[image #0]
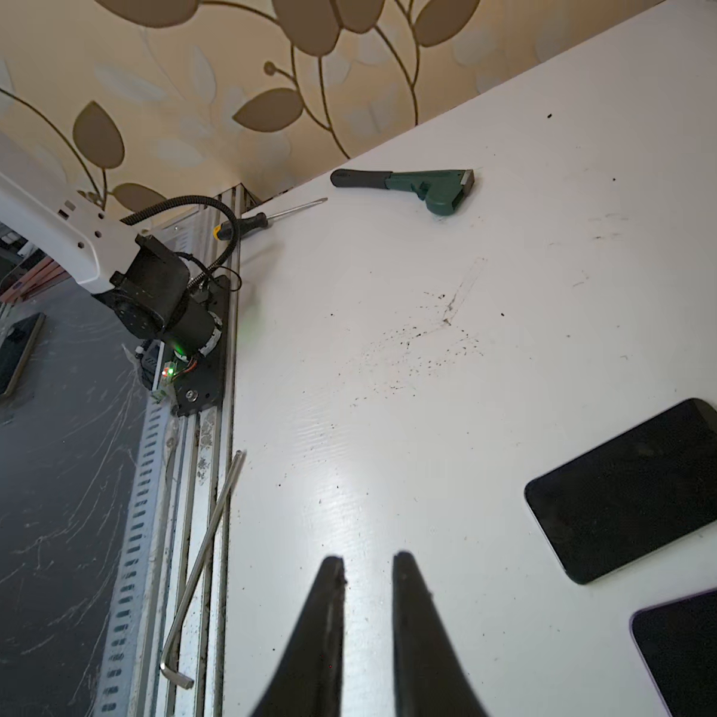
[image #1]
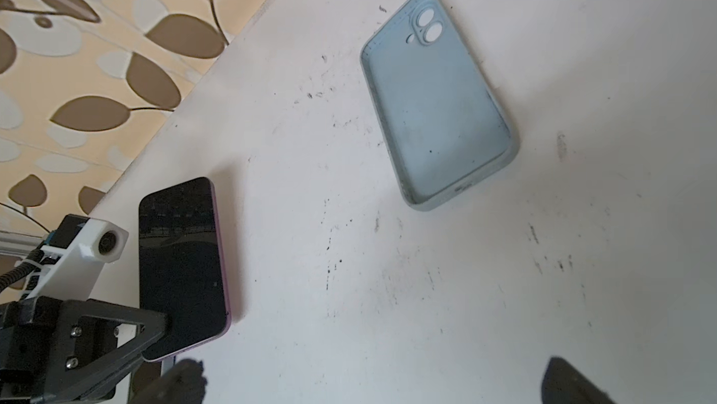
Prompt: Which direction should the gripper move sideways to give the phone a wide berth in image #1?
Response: right

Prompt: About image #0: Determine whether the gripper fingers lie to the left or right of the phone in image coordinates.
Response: left

